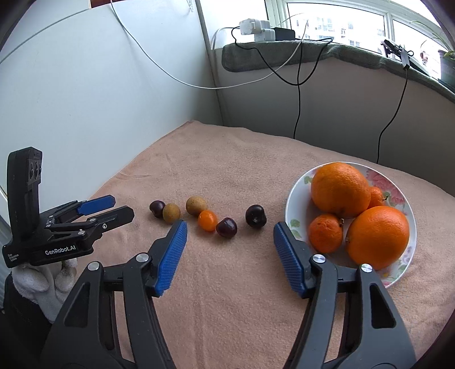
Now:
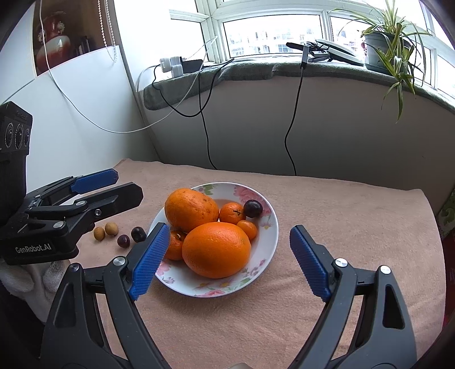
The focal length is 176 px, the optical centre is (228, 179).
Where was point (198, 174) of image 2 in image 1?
[309, 150]
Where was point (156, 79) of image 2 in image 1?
[238, 40]
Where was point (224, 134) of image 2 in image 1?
[319, 112]
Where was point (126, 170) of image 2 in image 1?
[199, 133]
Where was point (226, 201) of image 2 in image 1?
hidden
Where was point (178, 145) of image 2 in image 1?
[257, 115]
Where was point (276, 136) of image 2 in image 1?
[371, 126]
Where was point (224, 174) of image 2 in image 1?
[336, 154]
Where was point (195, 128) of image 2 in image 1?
[286, 99]
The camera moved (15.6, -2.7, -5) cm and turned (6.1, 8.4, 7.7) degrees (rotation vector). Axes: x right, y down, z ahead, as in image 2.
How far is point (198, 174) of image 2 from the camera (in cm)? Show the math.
In image 1: (309, 150)
Lens distortion: too large to triangulate
Depth ≈ 36.2 cm
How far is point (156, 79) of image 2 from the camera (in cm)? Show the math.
In image 1: (238, 40)
Lens distortion: too large to triangulate
Depth ≈ 48.9 cm
